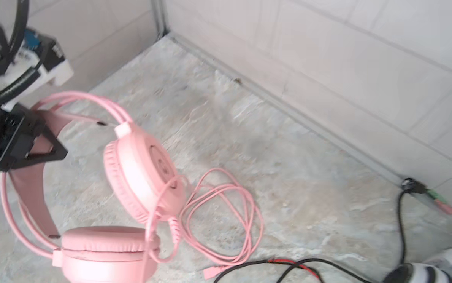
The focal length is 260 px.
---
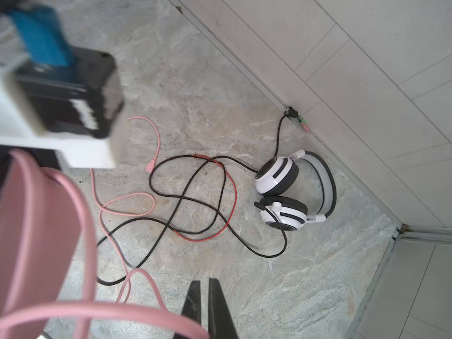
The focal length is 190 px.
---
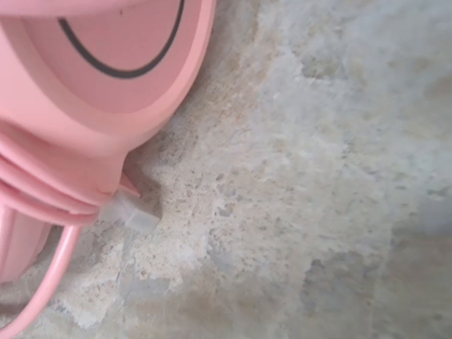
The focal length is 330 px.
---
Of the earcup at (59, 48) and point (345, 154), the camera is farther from point (345, 154).
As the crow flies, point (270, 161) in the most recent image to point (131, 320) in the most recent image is 7.6 cm.
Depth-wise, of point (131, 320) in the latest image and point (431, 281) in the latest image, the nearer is point (431, 281) in the latest image.
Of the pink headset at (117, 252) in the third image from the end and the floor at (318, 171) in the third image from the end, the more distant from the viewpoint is the floor.
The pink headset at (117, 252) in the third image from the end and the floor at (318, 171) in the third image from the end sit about 41.7 cm from each other.
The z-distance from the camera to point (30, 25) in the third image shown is 7.2 cm.
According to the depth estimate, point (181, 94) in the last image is 11.9 cm from the camera.
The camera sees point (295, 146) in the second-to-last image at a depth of 55.7 cm.
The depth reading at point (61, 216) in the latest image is 9.3 cm.
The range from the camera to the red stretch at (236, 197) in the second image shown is 47.2 cm.
